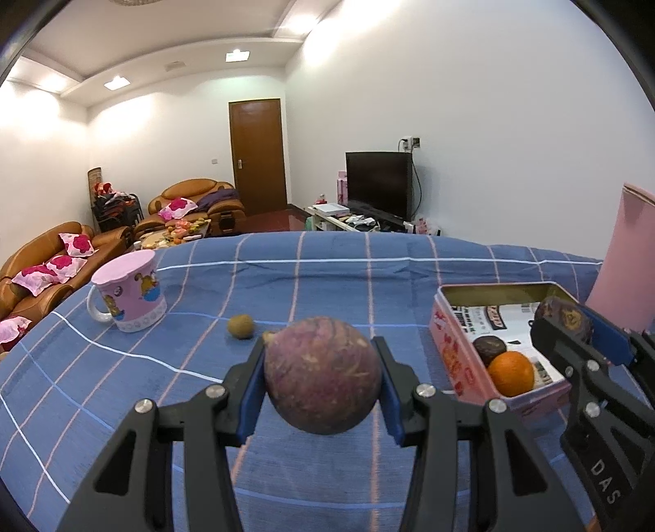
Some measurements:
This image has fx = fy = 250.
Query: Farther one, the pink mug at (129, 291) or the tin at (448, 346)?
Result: the pink mug
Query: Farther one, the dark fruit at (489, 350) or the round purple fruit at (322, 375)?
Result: the dark fruit
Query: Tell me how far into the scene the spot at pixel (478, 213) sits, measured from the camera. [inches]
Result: 44.0 in
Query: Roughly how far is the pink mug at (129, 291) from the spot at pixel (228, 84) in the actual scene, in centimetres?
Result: 455.0 cm
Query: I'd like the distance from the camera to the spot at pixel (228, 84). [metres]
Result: 3.067 m
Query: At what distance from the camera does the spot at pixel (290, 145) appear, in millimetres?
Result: 3850 mm
